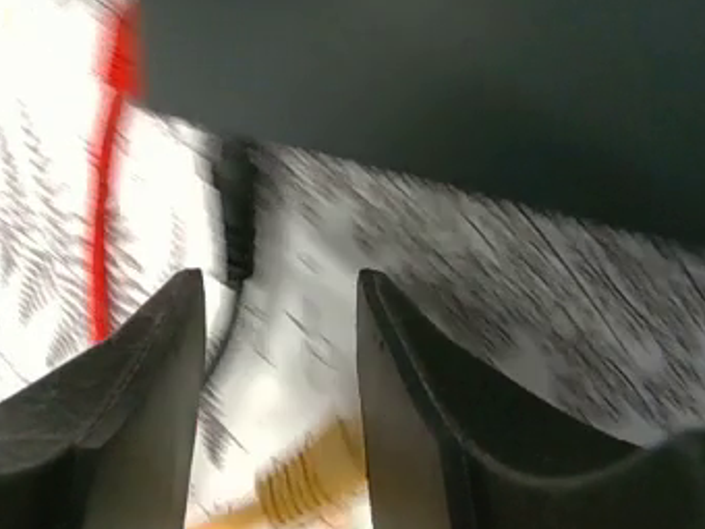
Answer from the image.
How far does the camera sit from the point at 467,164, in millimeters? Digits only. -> 107
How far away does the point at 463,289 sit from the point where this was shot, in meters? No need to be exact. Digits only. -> 0.15
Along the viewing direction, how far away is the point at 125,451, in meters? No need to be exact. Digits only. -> 0.08
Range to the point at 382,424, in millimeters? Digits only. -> 114
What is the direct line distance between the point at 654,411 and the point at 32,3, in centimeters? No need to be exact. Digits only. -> 18
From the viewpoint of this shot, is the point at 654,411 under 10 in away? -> Yes
